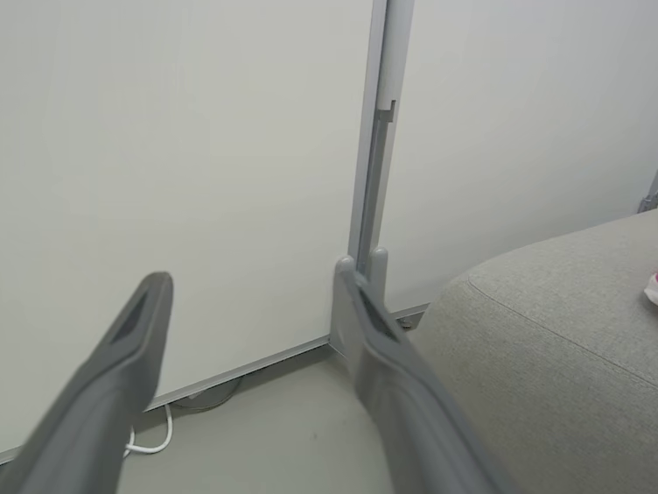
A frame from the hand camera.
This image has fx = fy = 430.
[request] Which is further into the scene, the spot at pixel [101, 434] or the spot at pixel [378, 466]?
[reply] The spot at pixel [378, 466]
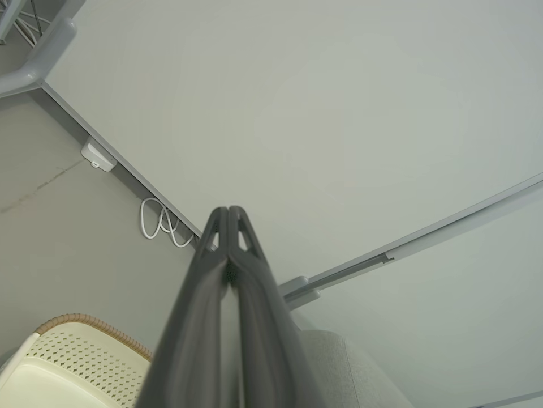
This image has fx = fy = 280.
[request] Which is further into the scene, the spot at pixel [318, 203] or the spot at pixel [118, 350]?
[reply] The spot at pixel [318, 203]
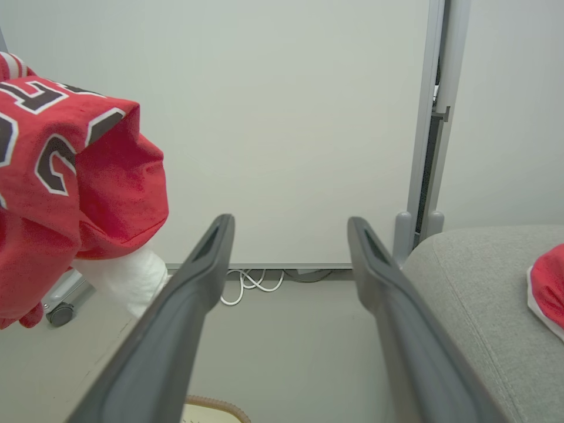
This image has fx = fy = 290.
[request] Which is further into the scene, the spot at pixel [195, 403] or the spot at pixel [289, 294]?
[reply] The spot at pixel [289, 294]
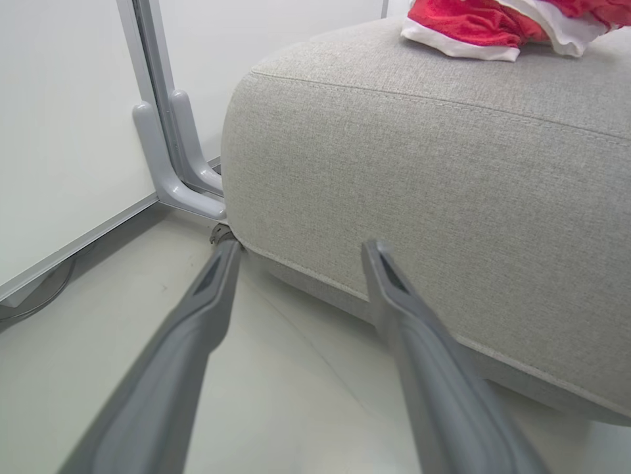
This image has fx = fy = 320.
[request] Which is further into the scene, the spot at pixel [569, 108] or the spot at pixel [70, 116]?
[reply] The spot at pixel [70, 116]
